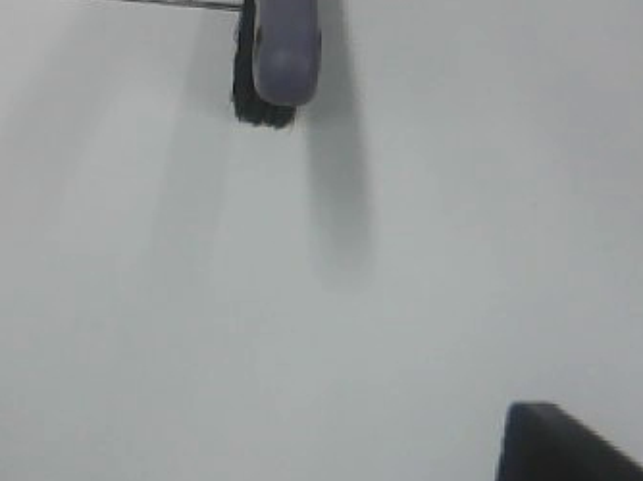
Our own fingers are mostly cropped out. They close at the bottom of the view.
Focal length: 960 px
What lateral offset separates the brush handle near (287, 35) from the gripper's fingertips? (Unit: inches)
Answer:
1.2 inches to the right
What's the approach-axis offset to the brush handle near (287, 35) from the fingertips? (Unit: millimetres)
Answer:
310 millimetres
